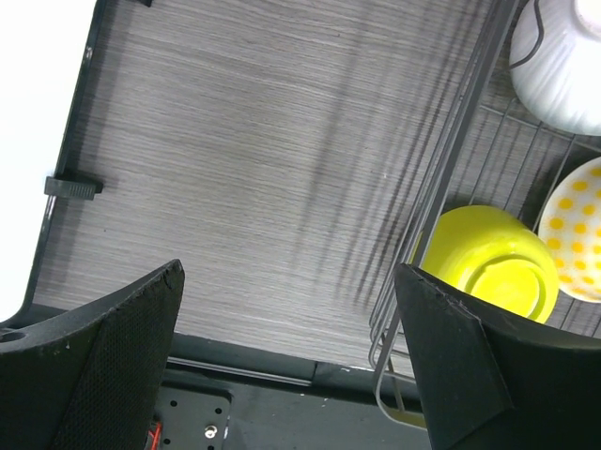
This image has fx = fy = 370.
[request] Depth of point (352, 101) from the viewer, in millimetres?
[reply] 290
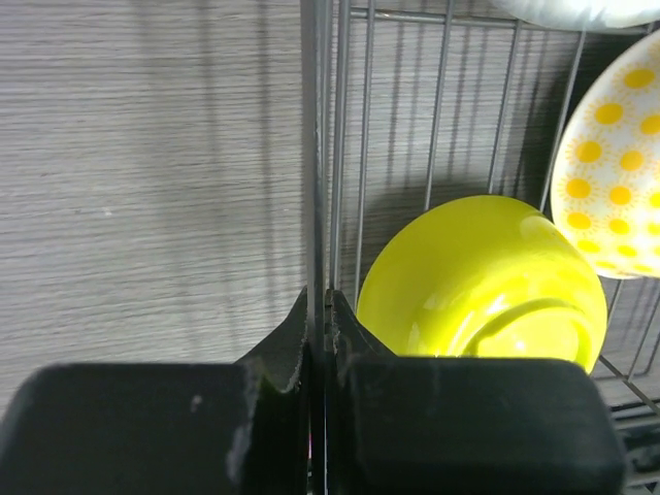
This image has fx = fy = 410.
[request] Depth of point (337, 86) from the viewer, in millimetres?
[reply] 173
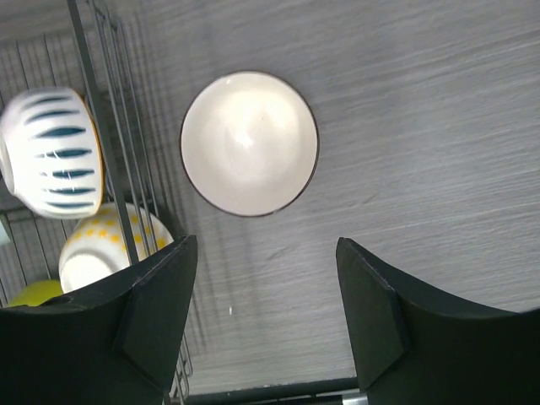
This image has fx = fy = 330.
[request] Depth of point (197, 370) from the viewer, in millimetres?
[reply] 373
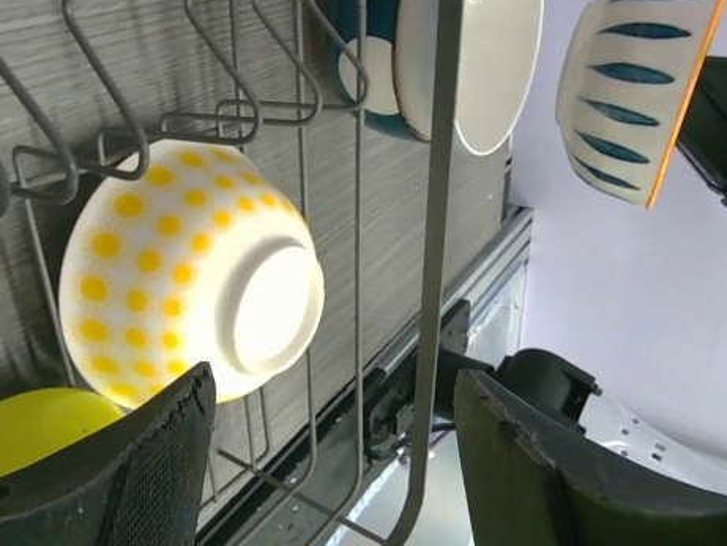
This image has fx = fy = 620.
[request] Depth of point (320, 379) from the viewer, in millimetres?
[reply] 442
